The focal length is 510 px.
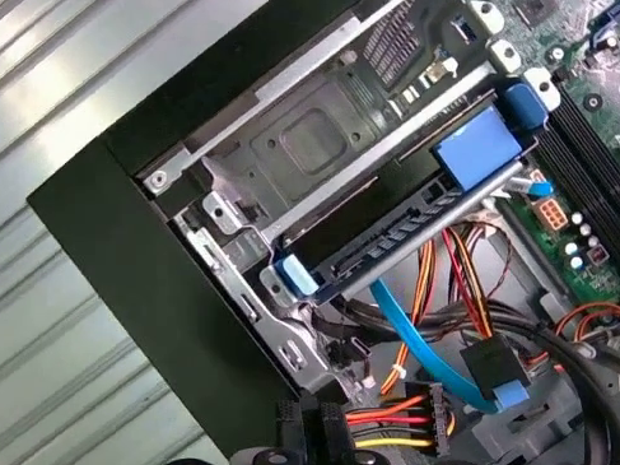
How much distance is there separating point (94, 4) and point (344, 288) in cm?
27.5

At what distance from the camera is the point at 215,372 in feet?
0.58

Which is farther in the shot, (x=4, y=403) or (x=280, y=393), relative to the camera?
(x=4, y=403)

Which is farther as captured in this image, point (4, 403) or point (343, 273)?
point (4, 403)

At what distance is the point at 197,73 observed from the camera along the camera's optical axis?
0.557ft

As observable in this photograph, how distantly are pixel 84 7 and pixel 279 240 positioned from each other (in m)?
0.26

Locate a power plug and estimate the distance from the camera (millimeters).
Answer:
(439, 417), 185 millimeters

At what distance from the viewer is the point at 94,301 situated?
0.35 meters

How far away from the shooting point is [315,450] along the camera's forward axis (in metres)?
0.13

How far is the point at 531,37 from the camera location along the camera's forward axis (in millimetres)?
327

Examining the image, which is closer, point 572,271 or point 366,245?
point 366,245

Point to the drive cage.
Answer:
(304, 153)

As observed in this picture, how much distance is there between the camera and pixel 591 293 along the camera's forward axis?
1.108 ft

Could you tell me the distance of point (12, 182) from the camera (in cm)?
34.2

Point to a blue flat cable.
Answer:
(419, 340)

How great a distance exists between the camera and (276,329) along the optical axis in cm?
18.2

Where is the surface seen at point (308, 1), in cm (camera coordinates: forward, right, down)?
(17.0, -0.1, -7.8)

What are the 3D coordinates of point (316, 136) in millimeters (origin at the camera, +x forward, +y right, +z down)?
(340, 4, -64)

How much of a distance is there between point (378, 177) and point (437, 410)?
88mm

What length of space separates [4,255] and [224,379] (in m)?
0.25
